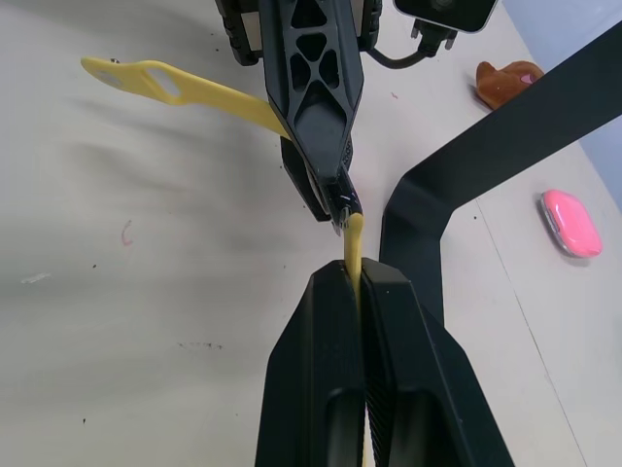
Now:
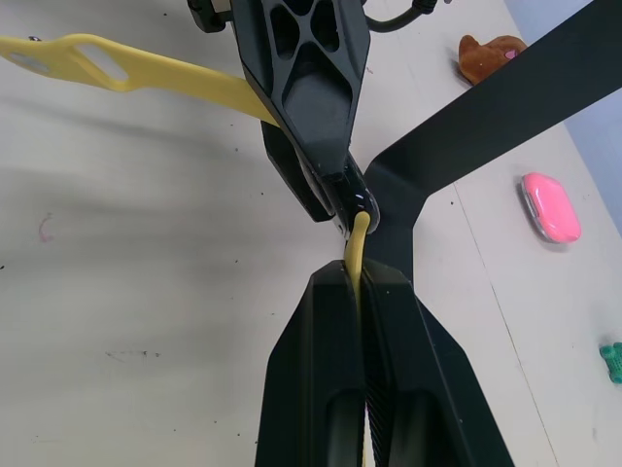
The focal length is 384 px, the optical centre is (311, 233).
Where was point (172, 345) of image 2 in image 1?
[233, 339]
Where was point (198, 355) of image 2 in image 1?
[255, 349]
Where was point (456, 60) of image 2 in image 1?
[474, 85]
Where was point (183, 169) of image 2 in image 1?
[236, 184]
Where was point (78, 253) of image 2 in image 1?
[153, 256]
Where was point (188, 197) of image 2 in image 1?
[241, 209]
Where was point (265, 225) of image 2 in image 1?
[308, 235]
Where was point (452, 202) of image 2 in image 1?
[475, 217]
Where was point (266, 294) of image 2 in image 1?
hidden
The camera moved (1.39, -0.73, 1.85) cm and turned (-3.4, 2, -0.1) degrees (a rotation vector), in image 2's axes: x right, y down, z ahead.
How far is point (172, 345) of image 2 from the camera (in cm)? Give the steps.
In image 1: (233, 339)
Lens distortion: small
With the camera's turn undone = (233, 339) rotated by (3.4, -2, 0.1) degrees = (220, 315)
Shift in x = 220 - 172 = 48 px
Pixels from centre = 220 - 311 = -91 px
Depth = (focal length × move right - pixels from centre × move ahead) / shift = (384 × 1.39 - (-91) × 1.85) / 48 = (533.76 - (-168.35)) / 48 = 702.11 / 48 = 14.6 cm
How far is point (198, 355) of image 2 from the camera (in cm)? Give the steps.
In image 1: (255, 349)
Lens distortion: small
With the camera's turn undone = (255, 349) rotated by (3.4, -2, 0.1) degrees = (242, 325)
Shift in x = 242 - 198 = 44 px
Pixels from centre = 242 - 311 = -69 px
Depth = (focal length × move right - pixels from centre × move ahead) / shift = (384 × 1.39 - (-69) × 1.85) / 44 = (533.76 - (-127.65)) / 44 = 661.41 / 44 = 15.0 cm
